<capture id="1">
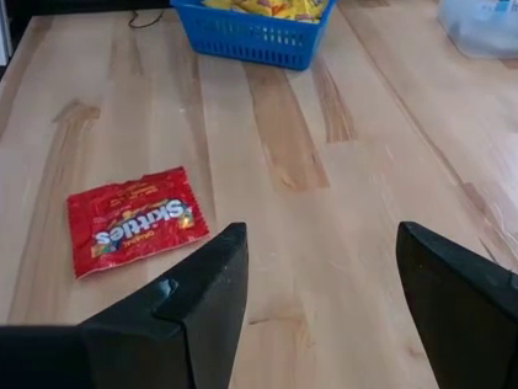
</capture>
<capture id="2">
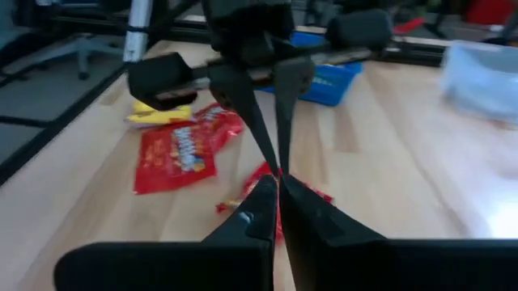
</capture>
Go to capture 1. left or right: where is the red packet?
left
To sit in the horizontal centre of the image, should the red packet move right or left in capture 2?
right
